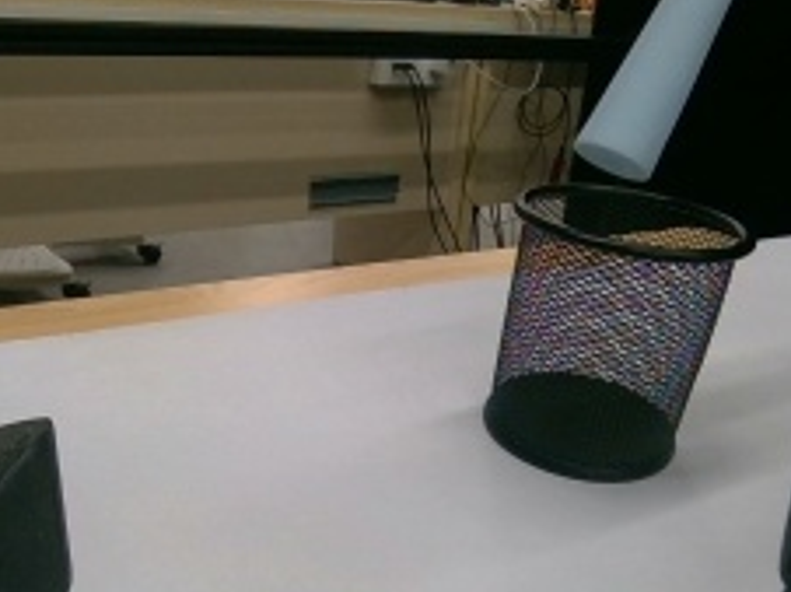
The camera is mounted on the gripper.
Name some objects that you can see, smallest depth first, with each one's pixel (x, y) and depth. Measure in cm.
1. black mesh pen holder: [617, 296]; 26.9 cm
2. white power outlet: [386, 71]; 147.6 cm

